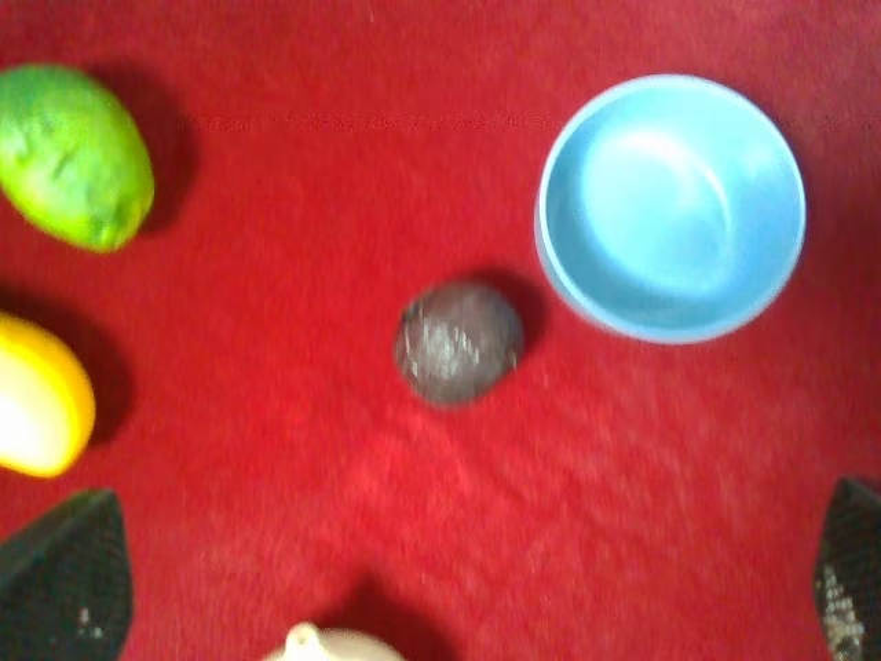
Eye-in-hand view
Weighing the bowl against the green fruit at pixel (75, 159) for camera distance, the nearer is the green fruit.
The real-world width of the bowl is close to 12cm.
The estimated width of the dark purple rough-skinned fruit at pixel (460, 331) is 6cm.
